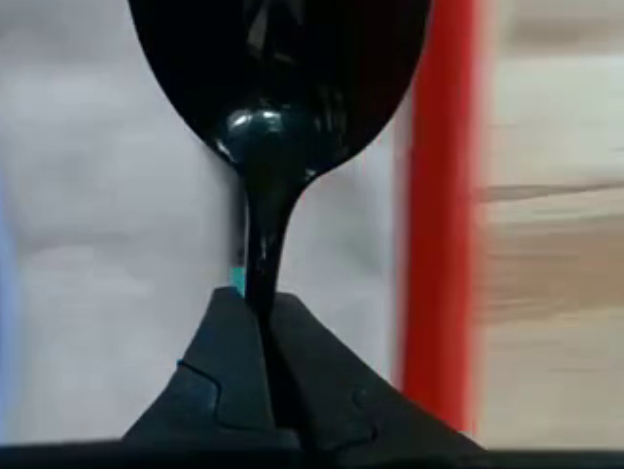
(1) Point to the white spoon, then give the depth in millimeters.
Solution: no white spoon in view
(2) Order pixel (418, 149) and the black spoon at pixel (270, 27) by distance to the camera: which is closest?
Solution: black spoon at pixel (270, 27)
